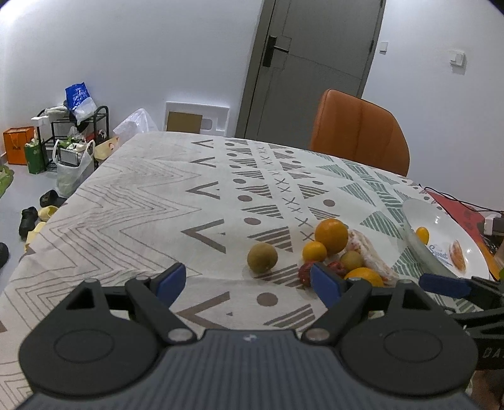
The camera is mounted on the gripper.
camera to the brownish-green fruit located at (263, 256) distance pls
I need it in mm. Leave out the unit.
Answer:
203
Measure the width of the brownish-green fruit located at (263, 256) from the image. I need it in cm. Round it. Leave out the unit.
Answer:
3
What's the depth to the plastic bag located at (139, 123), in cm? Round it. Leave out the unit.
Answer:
133
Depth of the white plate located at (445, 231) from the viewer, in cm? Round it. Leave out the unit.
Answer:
33
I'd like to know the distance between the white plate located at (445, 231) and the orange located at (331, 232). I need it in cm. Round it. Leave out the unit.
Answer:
30
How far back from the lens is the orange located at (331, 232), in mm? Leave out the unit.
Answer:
233
